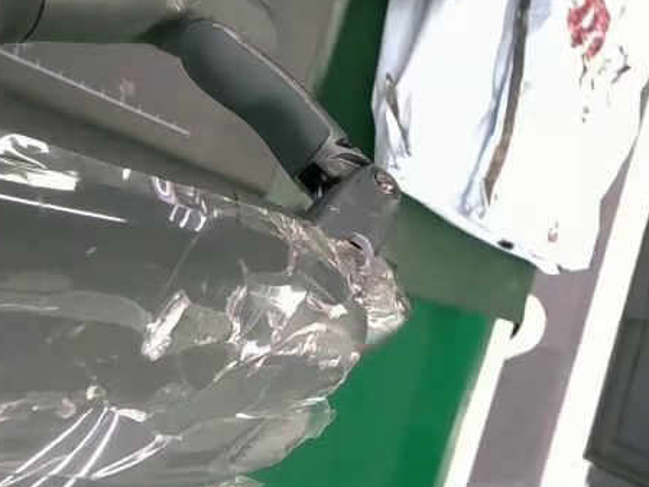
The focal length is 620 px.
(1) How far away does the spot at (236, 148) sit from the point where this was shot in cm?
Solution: 37.5 cm
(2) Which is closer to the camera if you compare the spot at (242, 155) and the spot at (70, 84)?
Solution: the spot at (70, 84)
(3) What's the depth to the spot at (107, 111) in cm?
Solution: 32.8 cm
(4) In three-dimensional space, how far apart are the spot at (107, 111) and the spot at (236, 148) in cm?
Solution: 7.5 cm
